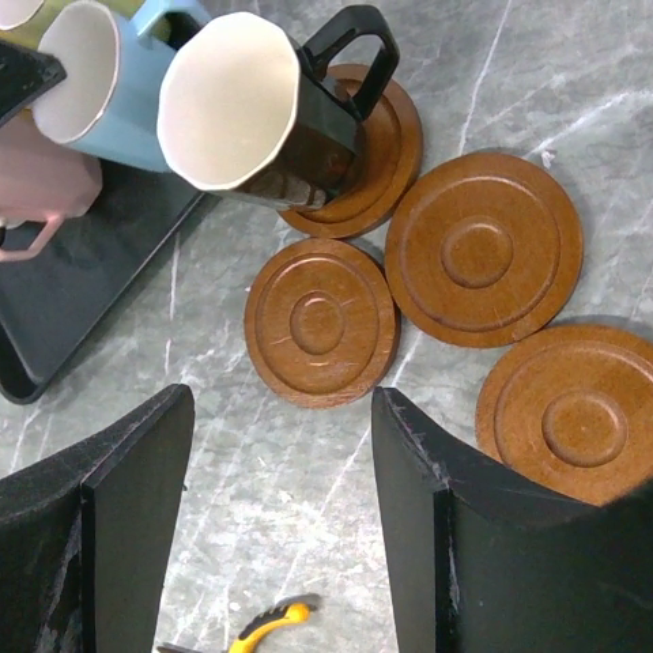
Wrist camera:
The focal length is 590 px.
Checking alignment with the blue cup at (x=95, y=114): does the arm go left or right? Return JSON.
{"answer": "left"}
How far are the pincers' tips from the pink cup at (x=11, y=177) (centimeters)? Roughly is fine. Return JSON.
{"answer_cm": 35}
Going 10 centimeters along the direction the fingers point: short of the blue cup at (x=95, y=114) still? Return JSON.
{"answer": true}
